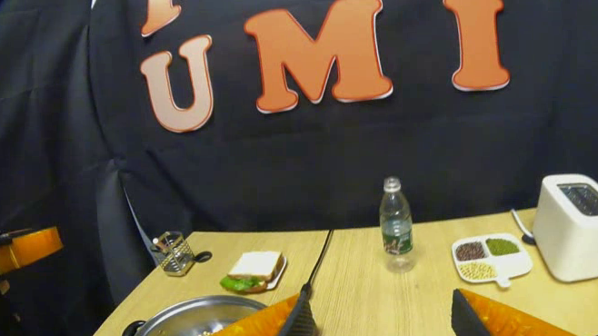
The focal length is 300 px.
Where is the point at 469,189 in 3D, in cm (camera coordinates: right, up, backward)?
(44.6, -6.6, -67.7)

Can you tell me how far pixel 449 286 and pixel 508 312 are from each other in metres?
0.441

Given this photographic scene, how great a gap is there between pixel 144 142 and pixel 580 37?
134.3cm

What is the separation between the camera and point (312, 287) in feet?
1.821

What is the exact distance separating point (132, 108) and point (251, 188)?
1.594 feet

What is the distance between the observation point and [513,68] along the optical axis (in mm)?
548

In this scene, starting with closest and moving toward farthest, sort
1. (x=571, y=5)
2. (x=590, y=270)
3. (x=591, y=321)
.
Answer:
1. (x=591, y=321)
2. (x=590, y=270)
3. (x=571, y=5)

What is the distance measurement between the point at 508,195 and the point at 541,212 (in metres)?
0.221

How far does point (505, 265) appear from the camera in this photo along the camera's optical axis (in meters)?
0.428

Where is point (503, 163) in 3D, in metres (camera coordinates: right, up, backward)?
(0.529, 0.013, -0.627)

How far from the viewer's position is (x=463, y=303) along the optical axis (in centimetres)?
11.1

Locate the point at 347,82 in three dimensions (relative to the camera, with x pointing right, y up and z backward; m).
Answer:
(0.111, 0.238, -0.681)

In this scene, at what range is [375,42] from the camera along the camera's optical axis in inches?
24.85

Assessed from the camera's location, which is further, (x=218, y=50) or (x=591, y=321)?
(x=218, y=50)

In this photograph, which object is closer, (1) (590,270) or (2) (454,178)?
(1) (590,270)

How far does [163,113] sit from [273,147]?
37.2 cm

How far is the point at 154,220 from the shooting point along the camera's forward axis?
3.079 feet

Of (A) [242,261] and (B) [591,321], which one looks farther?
(A) [242,261]

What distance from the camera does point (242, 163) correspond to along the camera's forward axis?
32.45 inches

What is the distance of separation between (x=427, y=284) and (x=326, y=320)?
0.207 metres

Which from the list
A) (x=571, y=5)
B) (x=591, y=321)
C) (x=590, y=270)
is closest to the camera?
(x=591, y=321)

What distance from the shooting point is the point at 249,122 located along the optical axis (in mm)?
780

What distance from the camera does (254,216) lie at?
34.42 inches
